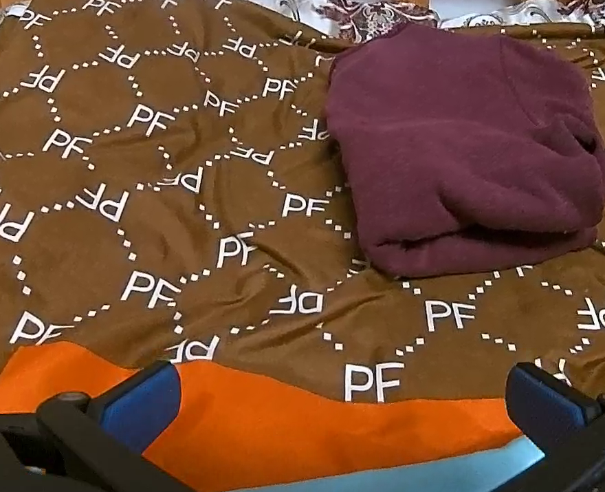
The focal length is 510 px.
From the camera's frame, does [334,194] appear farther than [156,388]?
Yes

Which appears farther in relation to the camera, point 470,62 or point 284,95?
point 284,95

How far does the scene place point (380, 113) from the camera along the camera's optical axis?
42.0 cm

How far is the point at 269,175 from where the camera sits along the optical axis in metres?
0.393

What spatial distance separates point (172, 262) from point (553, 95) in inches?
12.84

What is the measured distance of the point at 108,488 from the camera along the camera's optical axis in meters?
0.068

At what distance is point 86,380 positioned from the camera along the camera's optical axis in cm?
23.2

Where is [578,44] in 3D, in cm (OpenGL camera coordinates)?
(29.8, 22.2, -46.8)

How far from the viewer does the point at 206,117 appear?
0.419m

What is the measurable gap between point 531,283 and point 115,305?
26.3 cm

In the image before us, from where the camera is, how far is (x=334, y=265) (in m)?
0.326

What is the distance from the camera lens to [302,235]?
34.6cm

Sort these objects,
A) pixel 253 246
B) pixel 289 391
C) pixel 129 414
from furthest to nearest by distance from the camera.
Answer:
pixel 253 246 > pixel 289 391 > pixel 129 414

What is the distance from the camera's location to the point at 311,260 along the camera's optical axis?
0.328m

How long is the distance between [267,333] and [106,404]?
7.06 inches

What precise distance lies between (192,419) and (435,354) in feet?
0.450

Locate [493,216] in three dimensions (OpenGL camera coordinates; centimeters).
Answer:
(11.4, 1.8, -29.0)
